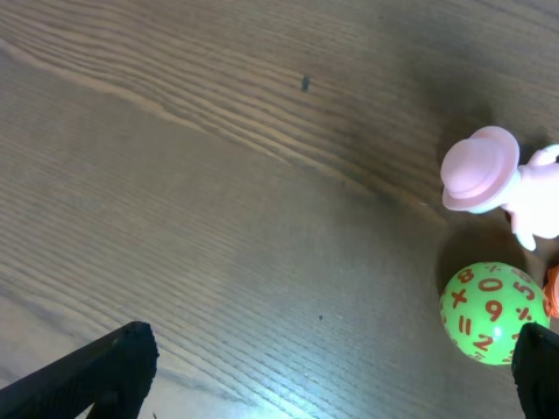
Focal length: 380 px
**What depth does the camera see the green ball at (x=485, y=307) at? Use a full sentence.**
From the look of it, the green ball at (x=485, y=307) is 22.5cm from the camera.

